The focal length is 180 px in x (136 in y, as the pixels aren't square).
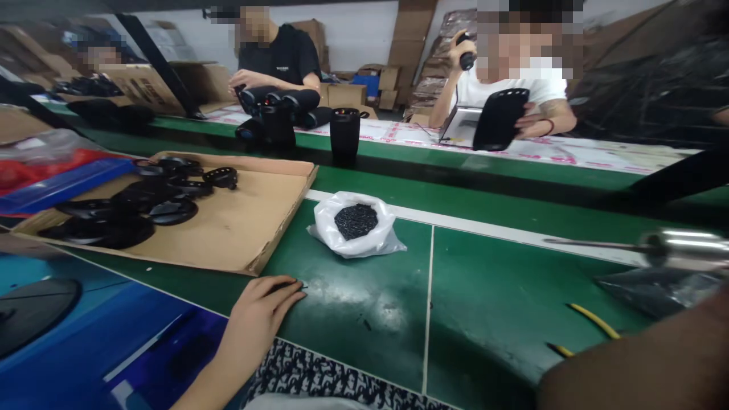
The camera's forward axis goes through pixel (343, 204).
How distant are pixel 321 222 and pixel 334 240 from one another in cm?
4.4

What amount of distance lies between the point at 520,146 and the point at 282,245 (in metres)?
0.944

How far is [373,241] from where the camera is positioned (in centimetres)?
25.7

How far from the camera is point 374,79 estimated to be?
271.3 cm

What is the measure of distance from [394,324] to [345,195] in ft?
0.846

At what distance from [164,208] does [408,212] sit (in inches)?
20.48

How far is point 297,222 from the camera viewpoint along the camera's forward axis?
37.4 centimetres

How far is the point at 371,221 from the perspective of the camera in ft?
1.013

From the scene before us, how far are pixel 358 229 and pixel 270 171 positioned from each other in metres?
0.307

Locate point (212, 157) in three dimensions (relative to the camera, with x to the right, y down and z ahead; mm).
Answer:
(-353, -167, 479)

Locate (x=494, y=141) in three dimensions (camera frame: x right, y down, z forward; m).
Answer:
(0.389, -0.213, 0.452)

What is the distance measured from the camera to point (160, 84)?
772 millimetres

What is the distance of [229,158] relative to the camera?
18.50 inches

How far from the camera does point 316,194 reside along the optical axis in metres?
0.440

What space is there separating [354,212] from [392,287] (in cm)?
16.9

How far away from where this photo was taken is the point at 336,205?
0.303 metres

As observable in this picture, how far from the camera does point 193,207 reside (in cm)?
38.8

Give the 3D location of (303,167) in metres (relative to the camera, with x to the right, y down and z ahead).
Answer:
(-0.095, -0.117, 0.431)
